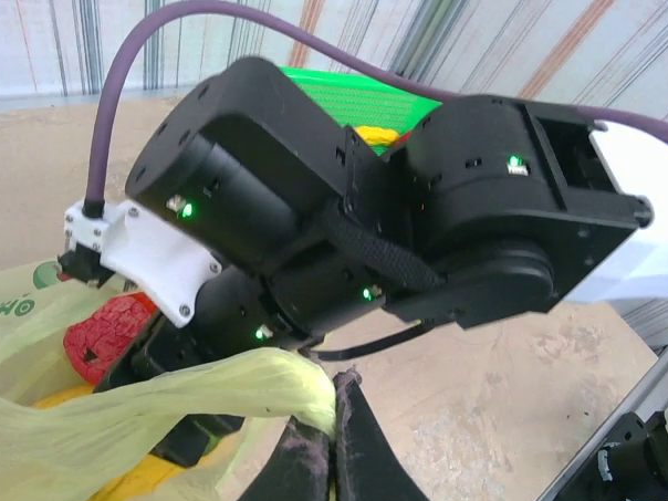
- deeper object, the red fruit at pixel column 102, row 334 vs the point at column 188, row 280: The red fruit at pixel column 102, row 334
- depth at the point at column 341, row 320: 19.8 cm
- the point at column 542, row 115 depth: 16.9 cm
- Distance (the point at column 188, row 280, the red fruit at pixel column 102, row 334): 15.2 cm
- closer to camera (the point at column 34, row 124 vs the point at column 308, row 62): The point at column 34, row 124
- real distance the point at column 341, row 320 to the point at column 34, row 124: 54.2 cm
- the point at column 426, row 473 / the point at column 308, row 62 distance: 70.4 cm
